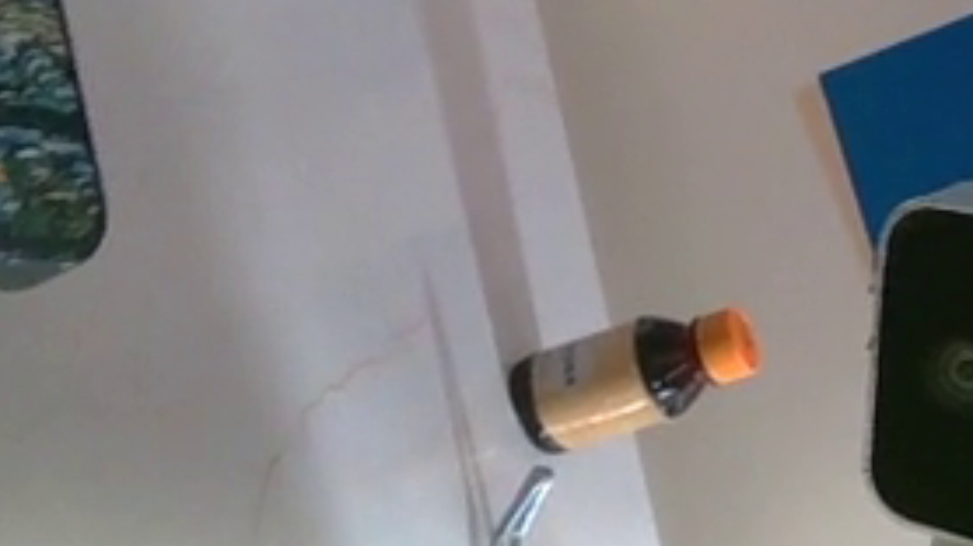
[INFO] estimated width of the small bottle located at <628, 379>: 43 millimeters
[INFO] the small bottle located at <628, 379> length: 104 millimeters
